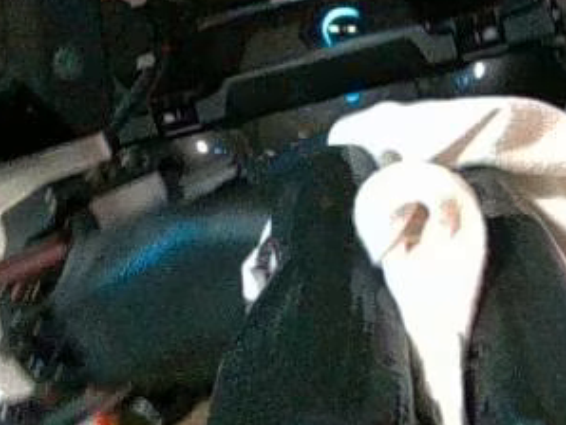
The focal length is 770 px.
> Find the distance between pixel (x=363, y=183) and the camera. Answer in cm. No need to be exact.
8 centimetres
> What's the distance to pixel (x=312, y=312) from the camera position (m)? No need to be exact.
0.07 metres
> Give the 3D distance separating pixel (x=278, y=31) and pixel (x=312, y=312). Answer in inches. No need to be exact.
28 inches
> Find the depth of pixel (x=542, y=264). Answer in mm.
69 millimetres
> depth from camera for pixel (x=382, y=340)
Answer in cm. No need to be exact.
6 centimetres
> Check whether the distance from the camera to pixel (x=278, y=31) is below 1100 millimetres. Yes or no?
yes
